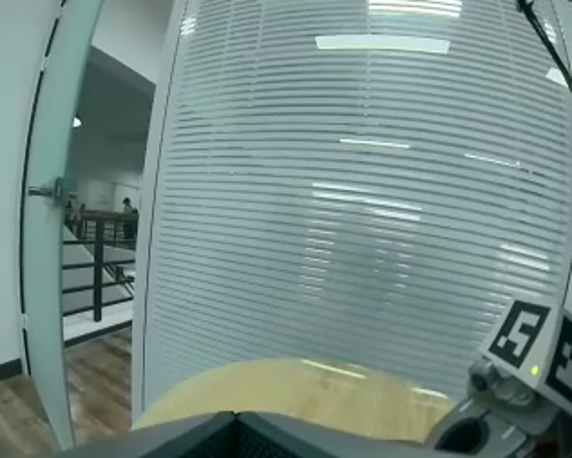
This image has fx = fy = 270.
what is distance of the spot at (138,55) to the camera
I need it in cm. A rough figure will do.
171 cm
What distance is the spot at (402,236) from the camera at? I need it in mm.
608 mm
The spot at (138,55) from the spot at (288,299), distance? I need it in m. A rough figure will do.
2.12 m
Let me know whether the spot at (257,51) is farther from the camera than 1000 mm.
No
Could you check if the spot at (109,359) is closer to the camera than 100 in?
Yes
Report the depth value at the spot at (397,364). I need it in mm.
591 mm
